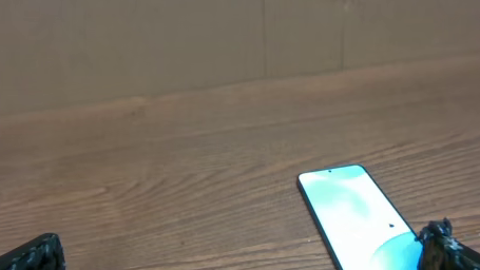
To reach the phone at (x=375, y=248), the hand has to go right.
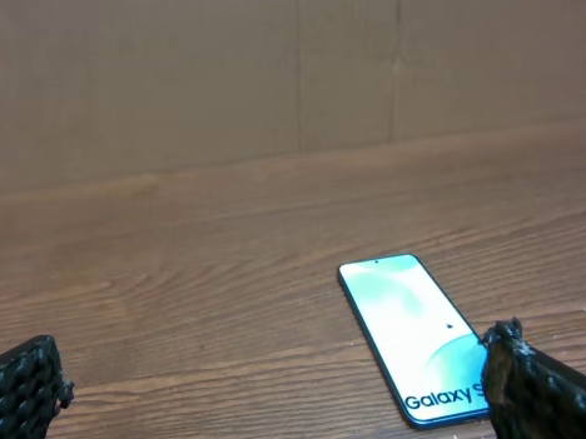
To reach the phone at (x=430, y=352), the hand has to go right.
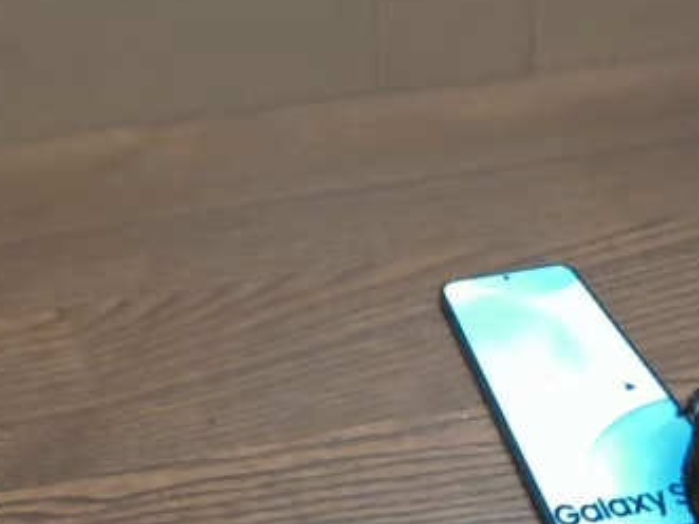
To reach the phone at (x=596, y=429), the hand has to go right.
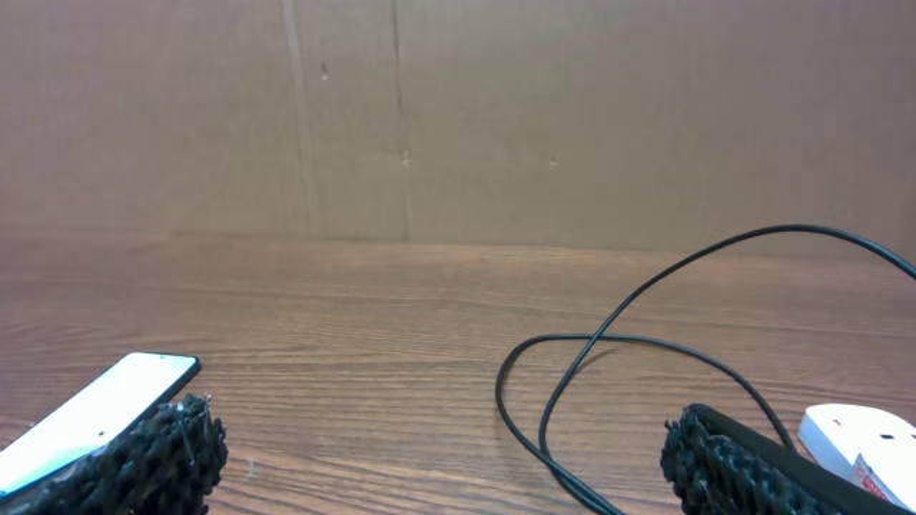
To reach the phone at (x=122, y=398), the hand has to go left.
